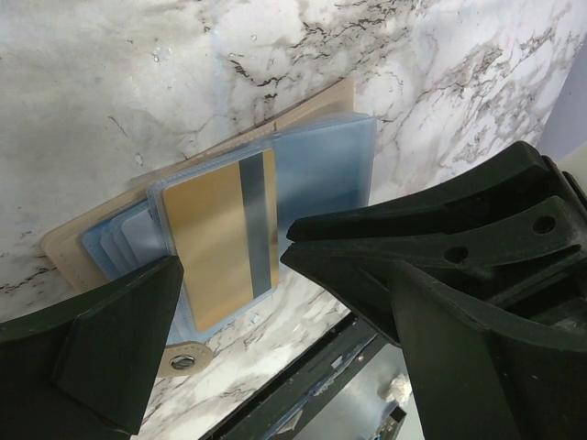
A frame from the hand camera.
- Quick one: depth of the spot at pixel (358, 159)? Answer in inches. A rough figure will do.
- 7in
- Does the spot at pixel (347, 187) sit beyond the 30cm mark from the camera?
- no
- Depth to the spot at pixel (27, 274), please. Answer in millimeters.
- 122mm
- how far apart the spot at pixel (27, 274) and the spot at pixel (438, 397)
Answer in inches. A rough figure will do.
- 5in
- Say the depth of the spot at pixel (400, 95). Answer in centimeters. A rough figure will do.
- 23cm
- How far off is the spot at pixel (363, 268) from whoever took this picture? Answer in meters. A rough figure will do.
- 0.17m
